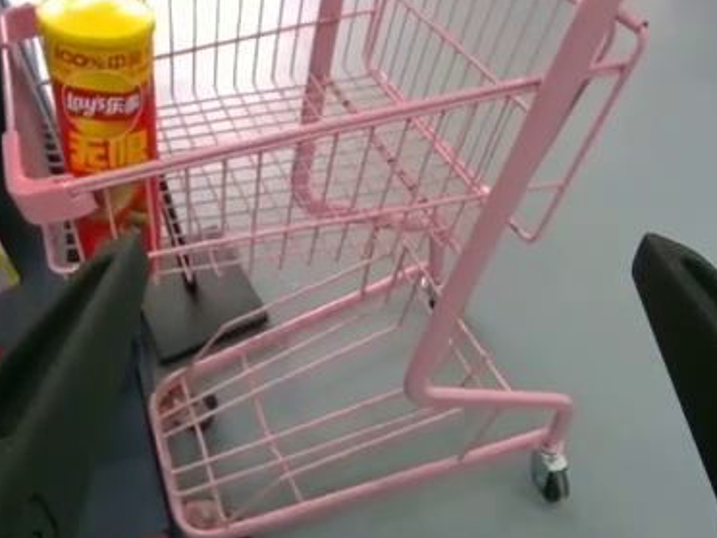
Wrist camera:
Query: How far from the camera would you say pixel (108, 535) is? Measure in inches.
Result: Approx. 34.2in
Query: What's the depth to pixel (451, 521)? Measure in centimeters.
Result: Approx. 103.1cm
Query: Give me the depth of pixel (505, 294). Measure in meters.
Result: Approx. 1.356m
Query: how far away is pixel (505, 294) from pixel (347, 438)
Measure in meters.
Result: Approx. 0.497m
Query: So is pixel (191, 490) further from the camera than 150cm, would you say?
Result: No
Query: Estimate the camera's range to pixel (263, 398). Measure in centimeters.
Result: Approx. 113.2cm
